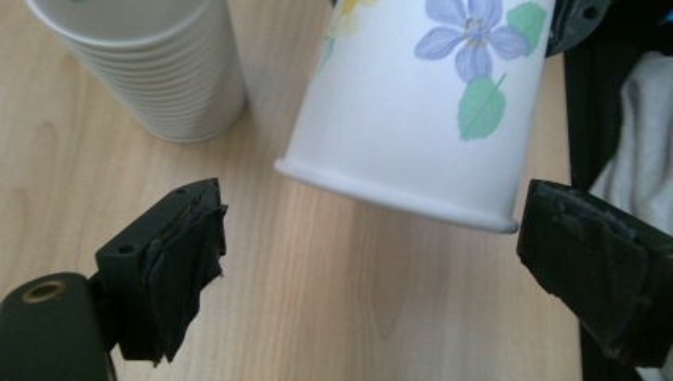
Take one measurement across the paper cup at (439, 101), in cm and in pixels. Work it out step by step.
True size ≈ 5.5 cm
Edges: (313, 81), (530, 117)
Size in the image = sqrt((530 - 313)^2 + (117 - 81)^2) = 220 px
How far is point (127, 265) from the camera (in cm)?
6.1
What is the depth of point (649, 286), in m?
0.062
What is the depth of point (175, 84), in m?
0.158
